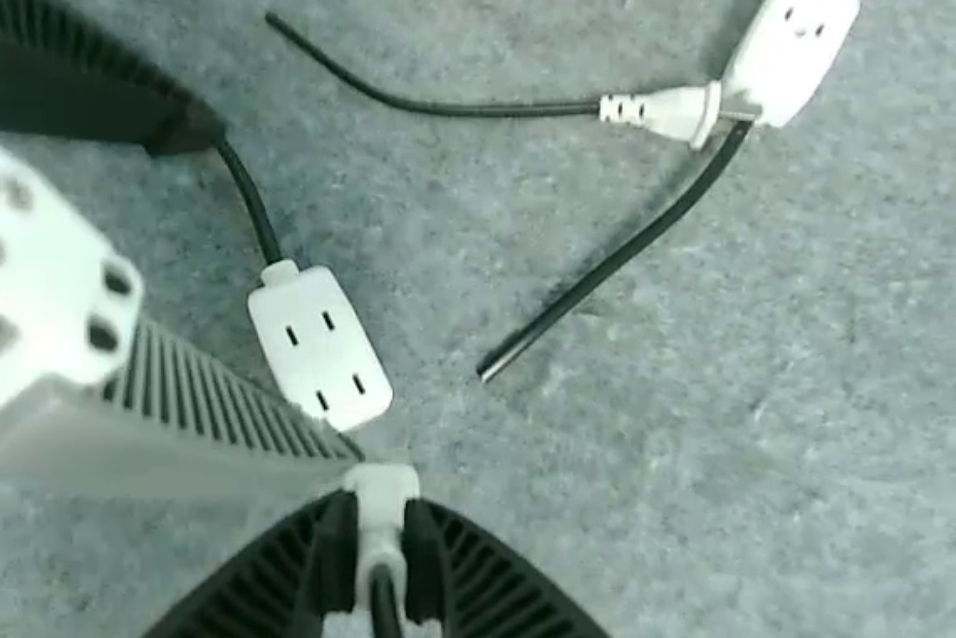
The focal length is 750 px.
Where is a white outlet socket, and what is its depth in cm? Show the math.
Position in the image: (800, 26)
Endpoints: (750, 26), (827, 70)
Apparent size = √((827 - 750)² + (70 - 26)²) = 89 px
True size ≈ 3.0 cm
Distance = focal length · true size / apparent size = 750 · 3.0 / 89 = 25.3 cm
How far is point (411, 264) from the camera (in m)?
0.25
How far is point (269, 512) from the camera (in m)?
0.24
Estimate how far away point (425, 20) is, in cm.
27.5
